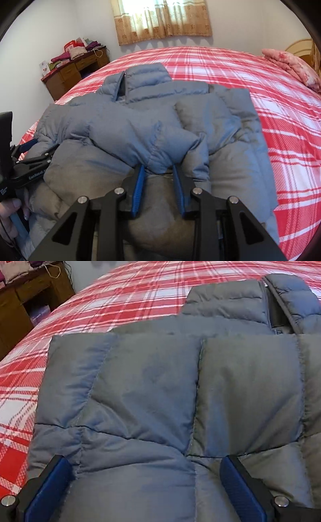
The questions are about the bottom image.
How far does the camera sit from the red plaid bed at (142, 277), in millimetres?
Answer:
around 574 mm
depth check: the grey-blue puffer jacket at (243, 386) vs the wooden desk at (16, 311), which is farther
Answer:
the wooden desk
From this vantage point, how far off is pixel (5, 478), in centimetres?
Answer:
around 13.7 cm
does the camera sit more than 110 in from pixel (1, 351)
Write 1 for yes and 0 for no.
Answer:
0
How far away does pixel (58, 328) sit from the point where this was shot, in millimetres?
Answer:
around 382 mm
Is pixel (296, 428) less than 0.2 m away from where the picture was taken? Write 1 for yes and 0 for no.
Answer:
1
